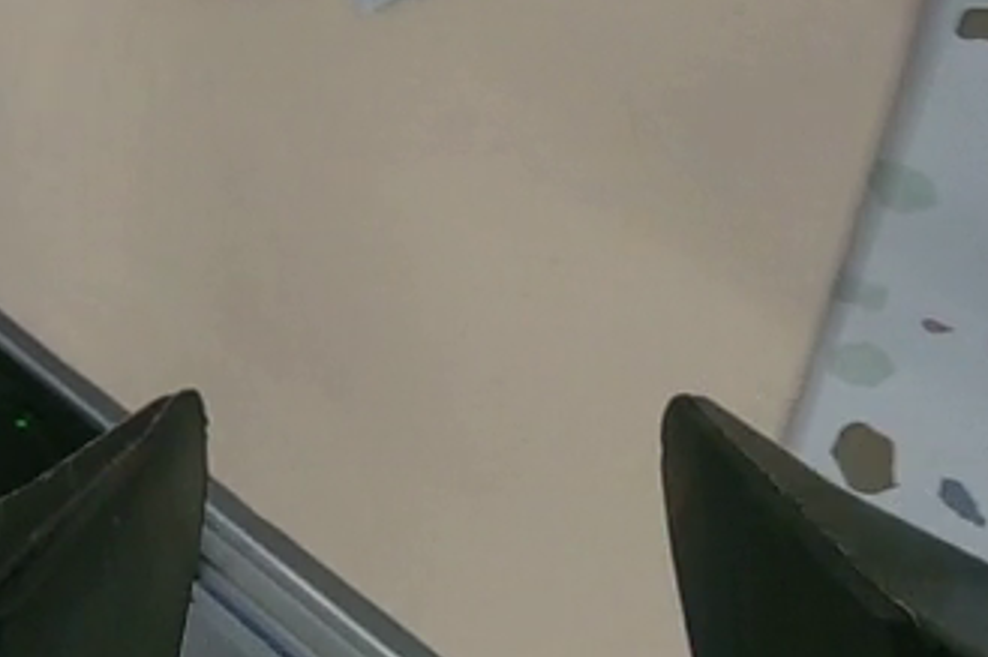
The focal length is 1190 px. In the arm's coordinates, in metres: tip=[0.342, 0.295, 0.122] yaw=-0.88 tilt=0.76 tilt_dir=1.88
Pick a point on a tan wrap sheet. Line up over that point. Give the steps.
Tan wrap sheet: at (436, 238)
Going straight down, the gripper lands at: (824, 120)
Offset right in the image ~ -0.095 m
Offset up in the image ~ -0.067 m
Image right, in the arm's axes = (cos(yaw), sin(yaw)) = (cos(-0.88), sin(-0.88)) = (0.637, -0.771)
Image up, in the arm's axes = (-sin(yaw), cos(yaw)) = (0.771, 0.637)
Move = offset right * image right + offset up * image up = -0.095 * (0.637, -0.771) + (-0.067) * (0.771, 0.637) = (-0.112, 0.031) m
New position = tip + move = (0.342, 0.295) + (-0.112, 0.031) = (0.230, 0.326) m
Distance to move = sqrt((-0.112)**2 + 0.031**2) = 0.116 m
Lined up already (within 0.02 m)? 0.116 >= 0.02, so no
